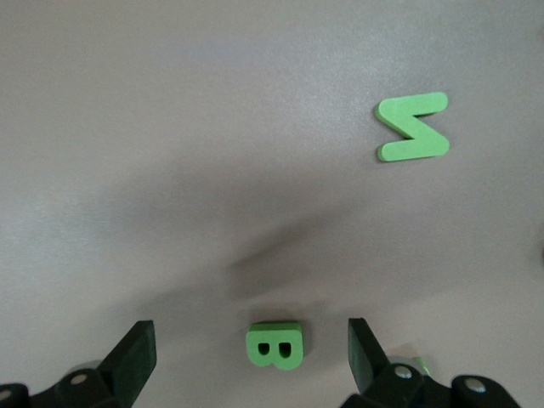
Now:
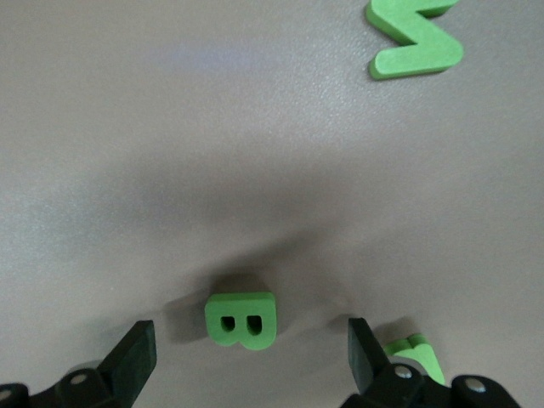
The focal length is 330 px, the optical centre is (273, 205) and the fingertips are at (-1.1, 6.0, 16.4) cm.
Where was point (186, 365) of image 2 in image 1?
[227, 380]
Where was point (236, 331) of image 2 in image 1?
[270, 354]
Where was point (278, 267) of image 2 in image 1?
[303, 301]
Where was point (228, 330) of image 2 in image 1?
[264, 353]
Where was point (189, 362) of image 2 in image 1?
[229, 378]
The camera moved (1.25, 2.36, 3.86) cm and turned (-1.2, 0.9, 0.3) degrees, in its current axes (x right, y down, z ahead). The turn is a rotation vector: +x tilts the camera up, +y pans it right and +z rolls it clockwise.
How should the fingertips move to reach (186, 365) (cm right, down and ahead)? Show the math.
Same point in image 1: (227, 380)
Lens distortion: small
With the camera's turn undone = (227, 380) rotated by (1.2, -0.9, -0.3) degrees = (223, 372)
Disparity in x = 223 - 186 = 37 px
Pixels from centre = 223 - 273 = -50 px
Depth = (focal length * move right - pixels from centre * move ahead) / disparity = (330 * 1.25 - (-50) * 3.86) / 37 = (412.5 - (-193)) / 37 = 605.5 / 37 = 16.4 cm
Right of the camera ≈ -4.4 cm
Down from the camera ≈ 8.1 cm
From the fingertips = (right, down, depth) - fingertips = (-4.4, 8.1, 16.4) - (-1.1, 6.0, 16.4) = (-3.3, 2.1, 0.0) cm
Between the fingers? no
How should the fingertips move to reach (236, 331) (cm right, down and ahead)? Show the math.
Same point in image 1: (270, 354)
Lens distortion: small
With the camera's turn undone = (270, 354) rotated by (1.2, -0.9, -0.3) degrees = (266, 346)
Disparity in x = 266 - 236 = 30 px
Pixels from centre = 266 - 273 = -7 px
Depth = (focal length * move right - pixels from centre * move ahead) / disparity = (330 * 1.25 - (-7) * 3.86) / 30 = (412.5 - (-27.02)) / 30 = 439.52 / 30 = 14.7 cm
Right of the camera = (x - centre x) * depth / focal length = (236 - 273) * 14.7 / 330 = -1.6 cm
Down from the camera = (y - centre y) * depth / focal length = (331 - 205) * 14.7 / 330 = 5.6 cm
From the fingertips = (right, down, depth) - fingertips = (-1.6, 5.6, 14.7) - (-1.1, 6.0, 16.4) = (-0.5, -0.4, -1.7) cm
Between the fingers? yes
